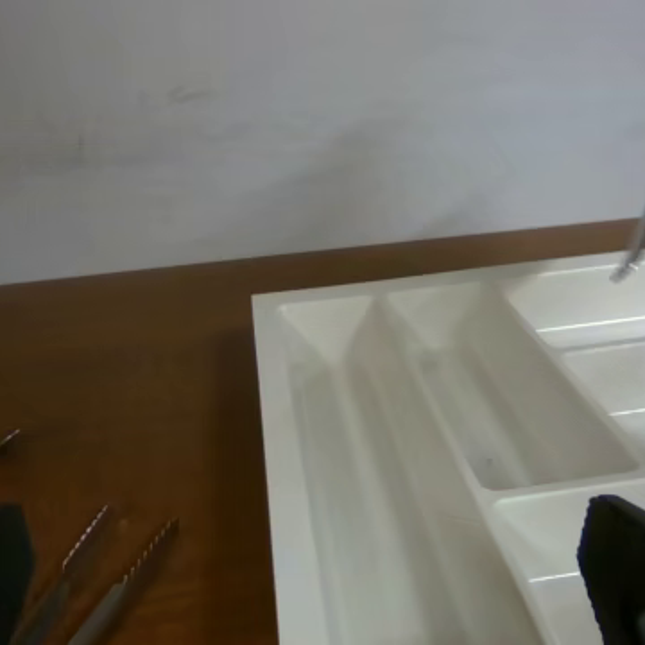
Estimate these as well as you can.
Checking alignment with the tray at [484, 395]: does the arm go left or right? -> Right, judging by the image.
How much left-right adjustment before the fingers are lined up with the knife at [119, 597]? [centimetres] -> I'd say 9.2 centimetres left.
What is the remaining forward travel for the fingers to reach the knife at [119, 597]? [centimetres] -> Around 12.1 centimetres to go.
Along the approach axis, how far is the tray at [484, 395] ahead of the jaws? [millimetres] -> That'd be 264 millimetres.
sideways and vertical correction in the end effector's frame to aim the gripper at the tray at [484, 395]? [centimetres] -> It's 11.8 centimetres right and 14.5 centimetres down.
